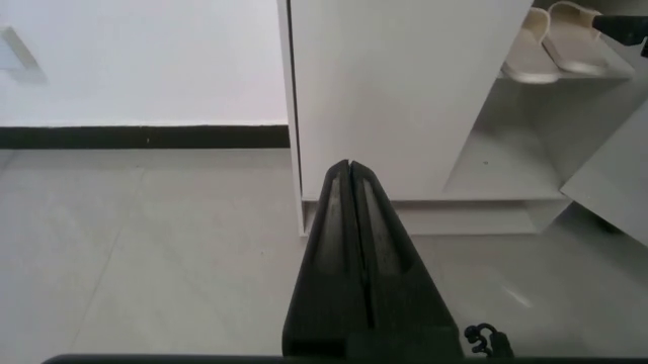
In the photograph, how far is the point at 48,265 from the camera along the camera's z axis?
2.013 ft

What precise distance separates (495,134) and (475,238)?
0.689ft

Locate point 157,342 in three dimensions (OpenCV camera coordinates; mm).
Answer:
(-269, 259, 540)

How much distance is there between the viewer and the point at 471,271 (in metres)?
0.623

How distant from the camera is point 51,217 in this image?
672 millimetres

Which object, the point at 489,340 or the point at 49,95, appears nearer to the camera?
the point at 489,340

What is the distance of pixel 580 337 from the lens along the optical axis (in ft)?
1.810

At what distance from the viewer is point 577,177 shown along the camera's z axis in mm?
513

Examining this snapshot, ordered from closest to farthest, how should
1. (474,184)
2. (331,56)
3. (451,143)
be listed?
(331,56), (451,143), (474,184)

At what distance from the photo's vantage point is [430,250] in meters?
0.649

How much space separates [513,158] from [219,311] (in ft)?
1.943

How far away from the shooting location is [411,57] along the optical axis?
351 millimetres

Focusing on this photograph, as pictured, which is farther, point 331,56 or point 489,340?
point 489,340

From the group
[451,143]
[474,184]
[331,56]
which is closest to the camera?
[331,56]

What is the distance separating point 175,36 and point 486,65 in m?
0.516

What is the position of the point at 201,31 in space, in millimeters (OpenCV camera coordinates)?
(-210, -273, 582)

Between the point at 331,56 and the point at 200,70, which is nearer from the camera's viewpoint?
the point at 331,56

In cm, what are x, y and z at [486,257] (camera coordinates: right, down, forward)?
(32.6, 14.1, 64.2)

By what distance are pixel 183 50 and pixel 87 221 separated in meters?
0.398

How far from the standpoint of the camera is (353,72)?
364 millimetres

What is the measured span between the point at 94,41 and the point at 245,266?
0.493 m

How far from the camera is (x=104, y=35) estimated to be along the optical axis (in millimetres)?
585

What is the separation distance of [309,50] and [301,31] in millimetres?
21
